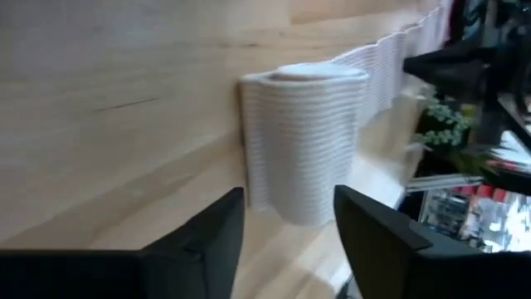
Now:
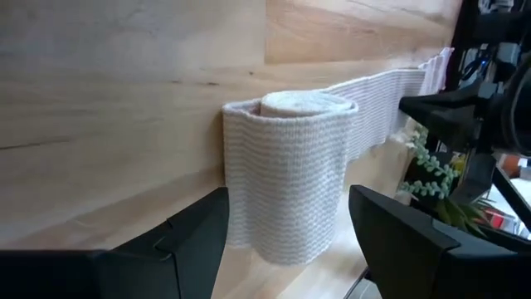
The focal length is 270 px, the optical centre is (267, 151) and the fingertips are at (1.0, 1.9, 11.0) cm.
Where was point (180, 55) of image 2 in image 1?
[222, 21]
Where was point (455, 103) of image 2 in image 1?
[458, 58]
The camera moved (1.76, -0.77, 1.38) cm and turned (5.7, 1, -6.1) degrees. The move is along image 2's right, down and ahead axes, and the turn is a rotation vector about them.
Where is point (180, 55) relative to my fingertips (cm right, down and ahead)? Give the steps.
In image 1: (222, 21)
Lens distortion: small
With the camera's turn undone = (222, 21) rotated by (-5.7, -1, 6.1) degrees = (231, 48)
Shift in x = 231 - 180 = 51 px
Pixels from centre = 231 - 267 = -36 px
Depth = (focal length · move right - pixels from centre · move ahead) / shift = (270 · 1.76 - (-36) · 1.38) / 51 = (475.2 - (-49.68)) / 51 = 524.88 / 51 = 10.3 cm
Right of the camera = (x - centre x) · depth / focal length = (180 - 267) · 10.3 / 270 = -3.3 cm
Down from the camera = (y - centre y) · depth / focal length = (55 - 151) · 10.3 / 270 = -3.7 cm
From the fingertips = (right, down, depth) - fingertips = (-3.3, -3.7, 10.3) - (1.0, 1.9, 11.0) = (-4.3, -5.6, -0.7) cm
Between the fingers? no
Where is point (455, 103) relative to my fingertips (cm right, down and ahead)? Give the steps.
In image 1: (458, 58)
Lens distortion: small
With the camera's turn undone = (458, 58) rotated by (-5.7, -1, 6.1) degrees = (453, 108)
Shift in y = 108 - 103 = 5 px, too small to triangulate
Depth by eye ≈ 28.5 cm
Right of the camera ≈ 20.1 cm
Down from the camera ≈ -5.2 cm
From the fingertips = (right, down, depth) - fingertips = (20.1, -5.2, 28.5) - (1.0, 1.9, 11.0) = (19.1, -7.1, 17.5) cm
Between the fingers? no
